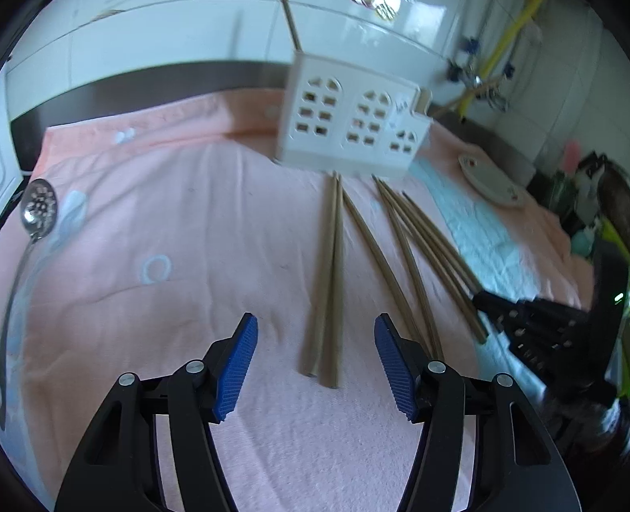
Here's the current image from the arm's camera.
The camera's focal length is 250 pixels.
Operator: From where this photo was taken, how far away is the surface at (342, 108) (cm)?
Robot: around 24.0 cm
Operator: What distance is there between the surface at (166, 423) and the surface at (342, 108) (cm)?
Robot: around 31.7 cm
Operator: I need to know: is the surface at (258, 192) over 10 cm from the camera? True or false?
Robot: true
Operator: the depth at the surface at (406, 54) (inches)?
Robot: around 12.6 in
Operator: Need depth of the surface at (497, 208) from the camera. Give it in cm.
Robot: around 39.7 cm
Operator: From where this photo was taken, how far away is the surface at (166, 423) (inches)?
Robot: around 3.8 in
